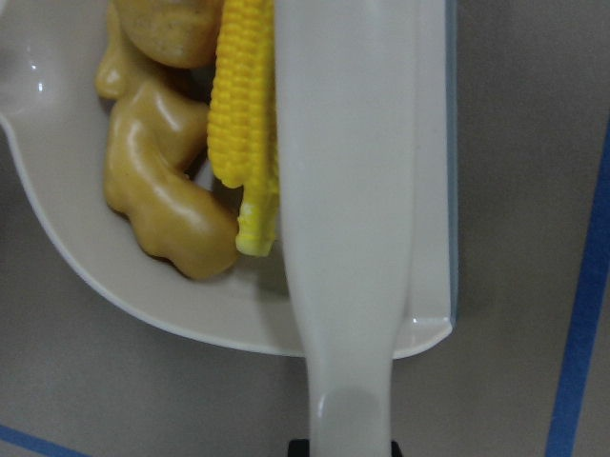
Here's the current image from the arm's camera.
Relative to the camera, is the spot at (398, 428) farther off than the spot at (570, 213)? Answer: yes
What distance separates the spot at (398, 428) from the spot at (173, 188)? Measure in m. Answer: 0.148
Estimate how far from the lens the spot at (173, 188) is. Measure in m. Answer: 0.187
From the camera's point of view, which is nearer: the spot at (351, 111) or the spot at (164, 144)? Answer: spot at (351, 111)
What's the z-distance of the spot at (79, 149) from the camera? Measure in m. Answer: 0.195
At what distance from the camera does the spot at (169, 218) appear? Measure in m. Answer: 0.185
